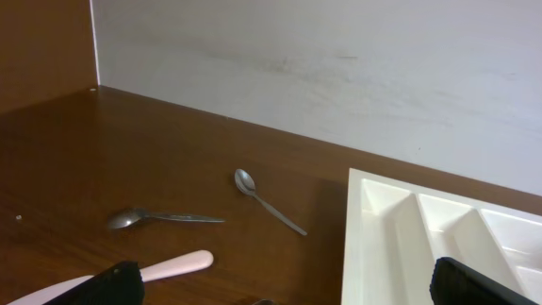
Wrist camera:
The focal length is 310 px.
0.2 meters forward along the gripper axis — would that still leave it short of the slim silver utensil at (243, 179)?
yep
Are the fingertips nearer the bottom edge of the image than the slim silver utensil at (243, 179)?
yep
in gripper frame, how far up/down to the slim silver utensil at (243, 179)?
0.140 meters down
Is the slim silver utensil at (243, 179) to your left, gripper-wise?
yep
